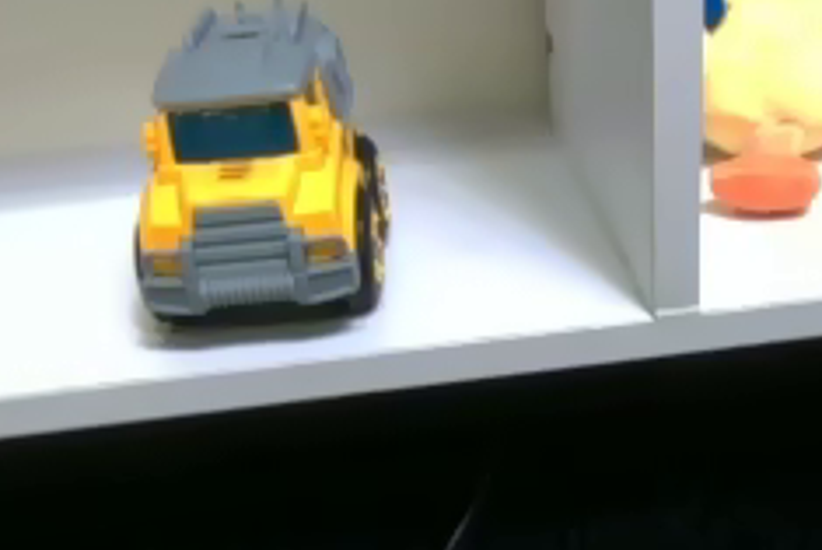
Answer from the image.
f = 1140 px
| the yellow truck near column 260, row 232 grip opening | 6 cm. |
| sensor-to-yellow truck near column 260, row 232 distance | 29 cm. |
